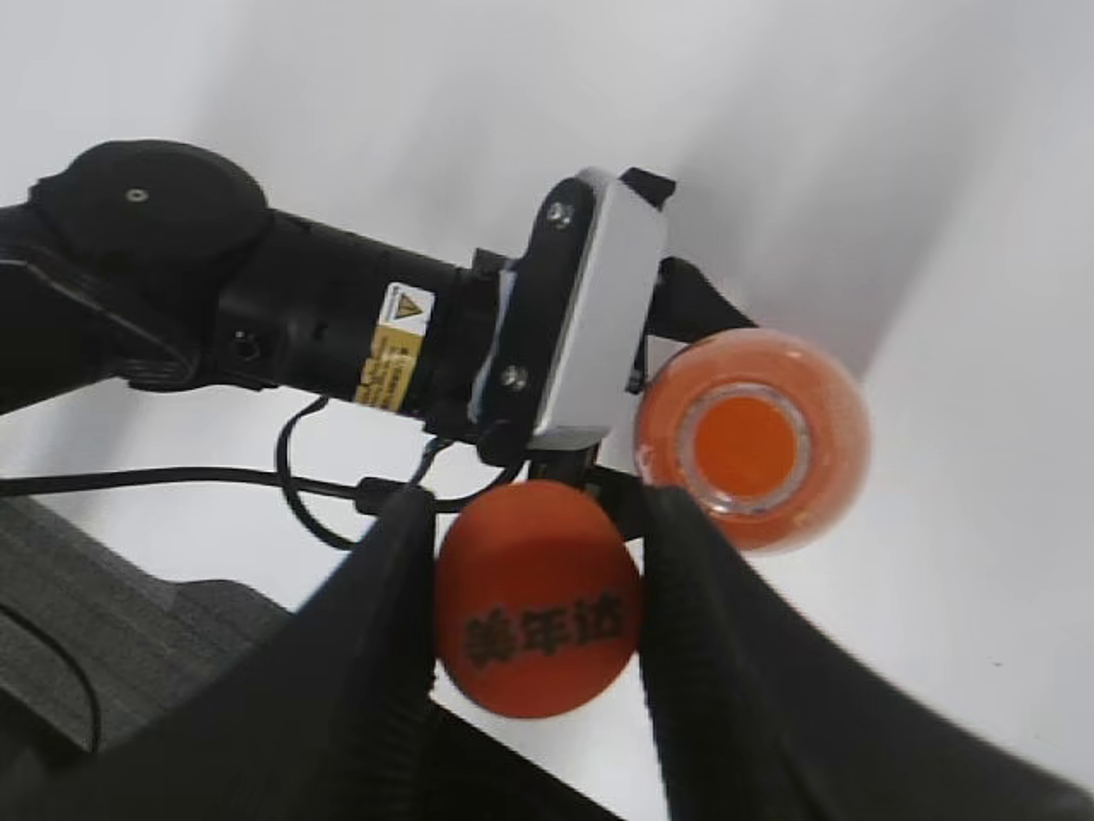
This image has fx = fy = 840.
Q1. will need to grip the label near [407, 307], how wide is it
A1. 1.5 cm

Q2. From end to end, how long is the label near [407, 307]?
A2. 4.3 cm

